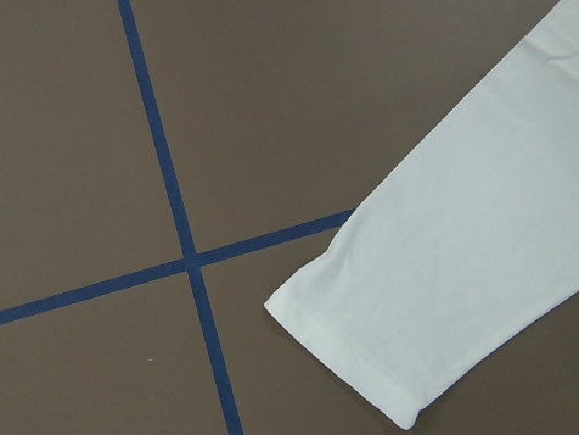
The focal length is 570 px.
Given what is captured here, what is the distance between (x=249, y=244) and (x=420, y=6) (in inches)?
9.42

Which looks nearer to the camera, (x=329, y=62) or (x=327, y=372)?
(x=327, y=372)

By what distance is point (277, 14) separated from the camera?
46.3 centimetres

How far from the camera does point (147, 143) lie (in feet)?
1.430

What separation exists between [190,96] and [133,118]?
0.048 metres

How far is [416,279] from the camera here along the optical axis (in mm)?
410

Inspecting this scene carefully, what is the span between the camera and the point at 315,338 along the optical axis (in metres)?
0.399

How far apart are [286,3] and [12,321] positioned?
1.065 ft

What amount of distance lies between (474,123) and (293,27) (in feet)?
0.533

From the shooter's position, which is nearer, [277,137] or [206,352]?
[206,352]

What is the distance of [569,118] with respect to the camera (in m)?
0.441

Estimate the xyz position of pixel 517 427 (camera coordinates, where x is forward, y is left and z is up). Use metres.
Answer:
(0.387, -0.155, -0.142)

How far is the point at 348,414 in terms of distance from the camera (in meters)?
0.389

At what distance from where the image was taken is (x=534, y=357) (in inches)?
15.69

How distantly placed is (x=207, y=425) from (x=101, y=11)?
0.336 metres

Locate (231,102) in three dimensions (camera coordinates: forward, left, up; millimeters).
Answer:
(444, 45, 90)

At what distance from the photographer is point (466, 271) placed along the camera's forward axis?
0.412 m

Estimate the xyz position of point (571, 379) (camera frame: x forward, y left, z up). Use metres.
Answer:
(0.395, -0.195, -0.112)

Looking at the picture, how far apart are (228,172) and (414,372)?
0.649ft

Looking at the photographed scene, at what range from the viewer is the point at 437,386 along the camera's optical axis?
0.392 meters
